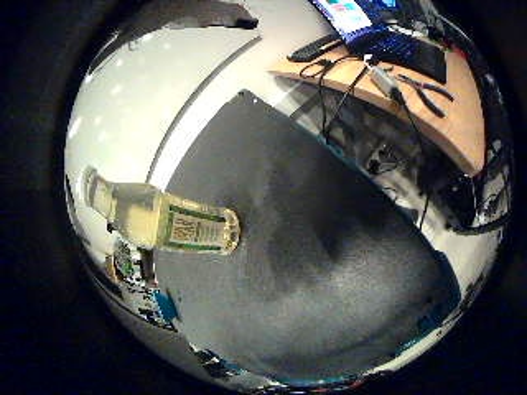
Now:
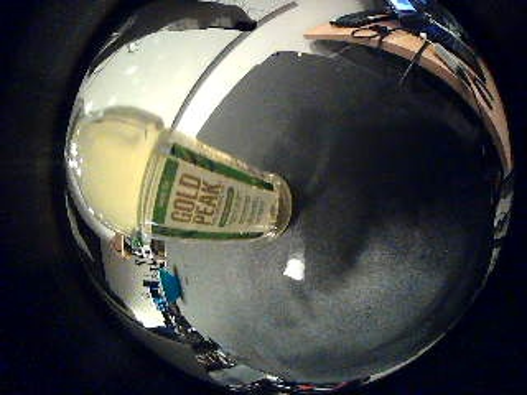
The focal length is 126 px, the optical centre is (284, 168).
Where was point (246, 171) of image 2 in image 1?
[207, 212]
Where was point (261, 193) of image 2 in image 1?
[216, 224]
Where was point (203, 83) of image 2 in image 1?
[180, 120]
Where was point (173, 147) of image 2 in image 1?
[170, 206]
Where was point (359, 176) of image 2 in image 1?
[274, 210]
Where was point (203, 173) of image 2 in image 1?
[184, 217]
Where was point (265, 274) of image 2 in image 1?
[231, 276]
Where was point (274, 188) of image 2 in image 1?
[225, 219]
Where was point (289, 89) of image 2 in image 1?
[243, 139]
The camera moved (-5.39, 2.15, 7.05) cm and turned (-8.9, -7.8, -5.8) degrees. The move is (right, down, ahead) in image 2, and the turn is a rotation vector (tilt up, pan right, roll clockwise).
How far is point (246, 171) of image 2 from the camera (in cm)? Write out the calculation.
Match in image 1: (207, 212)
Lens distortion: too large to triangulate
Depth by eye ≈ 8.1 cm
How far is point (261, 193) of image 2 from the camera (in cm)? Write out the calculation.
Match in image 1: (216, 224)
Lens distortion: too large to triangulate
Depth by eye ≈ 8.4 cm
